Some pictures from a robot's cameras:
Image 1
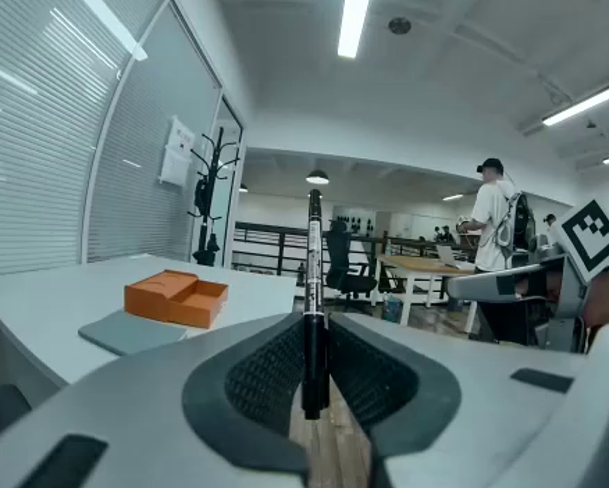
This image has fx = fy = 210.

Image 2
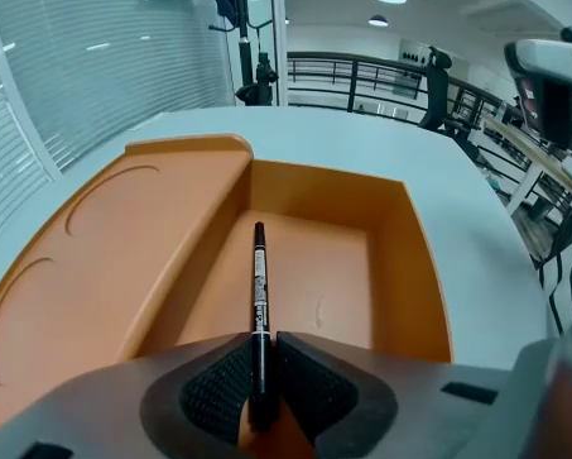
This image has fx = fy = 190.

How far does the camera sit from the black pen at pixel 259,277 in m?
The black pen at pixel 259,277 sits about 0.13 m away.
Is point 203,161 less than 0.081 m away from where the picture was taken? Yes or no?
No
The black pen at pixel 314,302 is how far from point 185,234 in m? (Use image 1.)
My estimate is 1.94 m.
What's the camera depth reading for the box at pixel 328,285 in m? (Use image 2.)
It's about 0.14 m away.
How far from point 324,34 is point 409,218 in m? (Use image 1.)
About 4.06 m, straight-line.
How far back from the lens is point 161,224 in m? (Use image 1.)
1.40 m or so.
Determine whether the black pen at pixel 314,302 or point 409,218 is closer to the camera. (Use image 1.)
Looks like the black pen at pixel 314,302.
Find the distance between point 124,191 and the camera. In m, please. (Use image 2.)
0.11 m, roughly.
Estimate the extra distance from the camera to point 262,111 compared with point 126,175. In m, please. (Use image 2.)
Something like 0.36 m.
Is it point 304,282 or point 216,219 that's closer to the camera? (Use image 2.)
It looks like point 216,219 is nearer.
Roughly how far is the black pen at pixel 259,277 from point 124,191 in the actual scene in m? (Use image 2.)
My estimate is 0.12 m.
